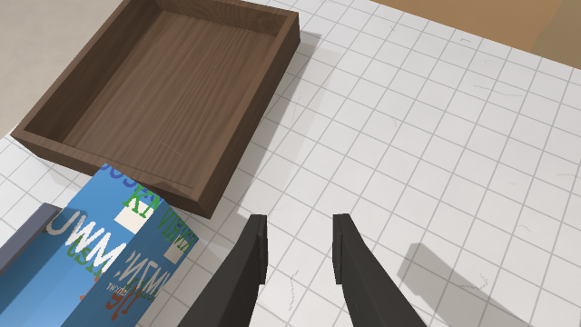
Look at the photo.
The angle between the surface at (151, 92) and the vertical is 90°.
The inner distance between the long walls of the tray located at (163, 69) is 109 mm.
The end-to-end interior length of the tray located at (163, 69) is 128 mm.
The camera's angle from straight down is 29°.
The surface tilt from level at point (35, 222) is 37°.
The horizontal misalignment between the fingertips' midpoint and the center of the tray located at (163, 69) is 142 mm.
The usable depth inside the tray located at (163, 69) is 19 mm.
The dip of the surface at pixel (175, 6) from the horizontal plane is 90°.
